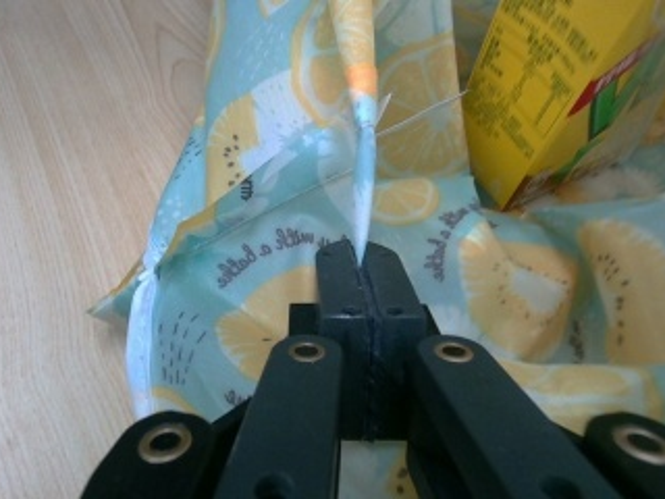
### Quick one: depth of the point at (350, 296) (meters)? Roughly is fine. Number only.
0.08

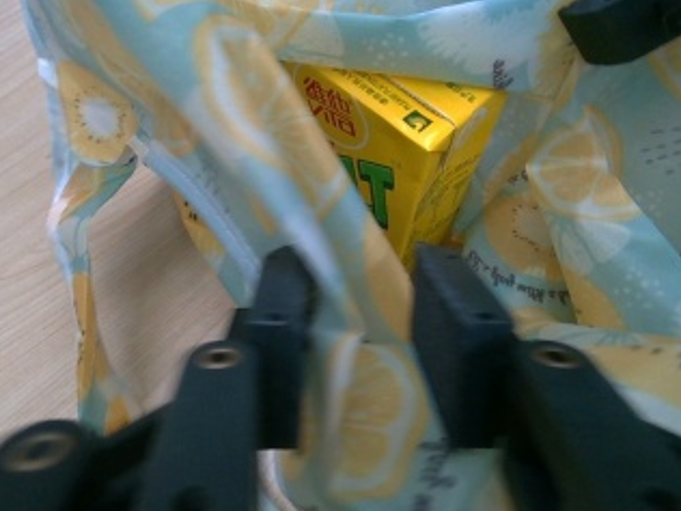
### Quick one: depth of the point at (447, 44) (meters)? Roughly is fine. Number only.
0.13

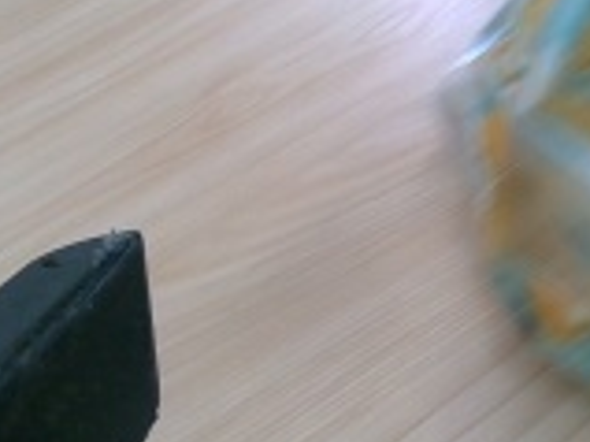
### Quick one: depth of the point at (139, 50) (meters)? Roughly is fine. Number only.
0.37

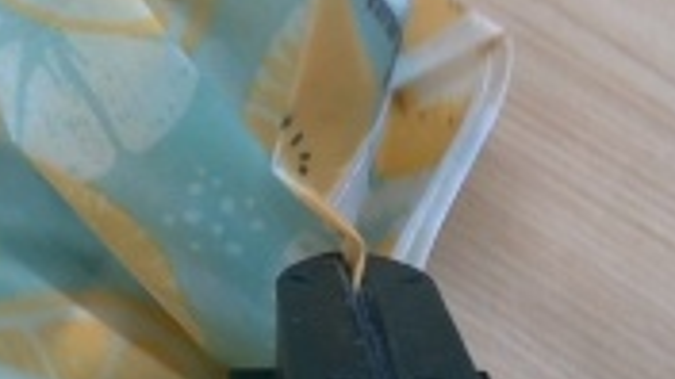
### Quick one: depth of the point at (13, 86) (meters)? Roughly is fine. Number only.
0.11

